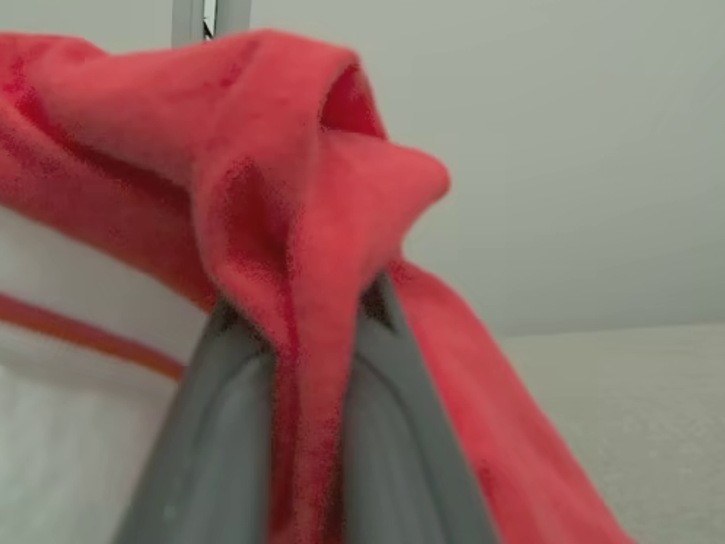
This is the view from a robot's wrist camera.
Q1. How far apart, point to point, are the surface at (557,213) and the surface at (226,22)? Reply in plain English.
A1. About 49.7 centimetres apart.

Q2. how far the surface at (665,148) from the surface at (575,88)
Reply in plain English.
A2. It comes to 18.3 centimetres.

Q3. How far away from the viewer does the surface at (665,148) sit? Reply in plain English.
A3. Estimated at 96.8 centimetres.

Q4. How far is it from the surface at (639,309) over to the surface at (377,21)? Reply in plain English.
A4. About 60.0 centimetres.

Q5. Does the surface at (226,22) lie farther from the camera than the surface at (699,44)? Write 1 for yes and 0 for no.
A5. 0

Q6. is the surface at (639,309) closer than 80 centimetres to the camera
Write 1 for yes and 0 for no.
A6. 0

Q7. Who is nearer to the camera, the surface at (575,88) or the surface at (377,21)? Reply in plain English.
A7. The surface at (377,21), by the look of it.

